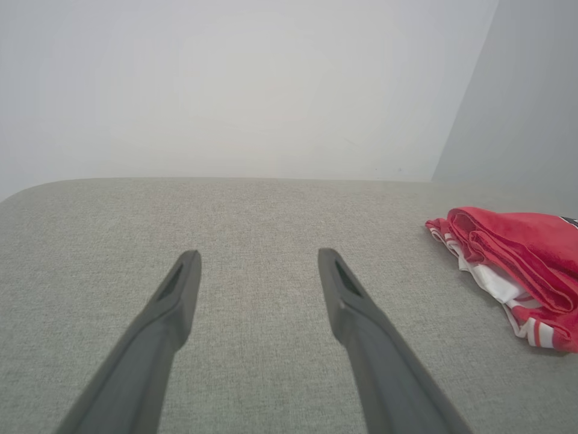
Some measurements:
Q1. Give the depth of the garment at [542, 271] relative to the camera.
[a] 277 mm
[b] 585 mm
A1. a

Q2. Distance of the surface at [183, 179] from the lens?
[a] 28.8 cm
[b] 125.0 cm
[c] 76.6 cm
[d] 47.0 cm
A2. d

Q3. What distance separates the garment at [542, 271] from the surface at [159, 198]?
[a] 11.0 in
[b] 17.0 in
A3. b

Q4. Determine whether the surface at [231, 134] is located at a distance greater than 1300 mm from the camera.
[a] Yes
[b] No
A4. b

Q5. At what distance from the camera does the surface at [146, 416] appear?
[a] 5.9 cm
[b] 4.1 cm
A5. a

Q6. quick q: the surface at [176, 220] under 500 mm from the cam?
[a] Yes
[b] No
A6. a

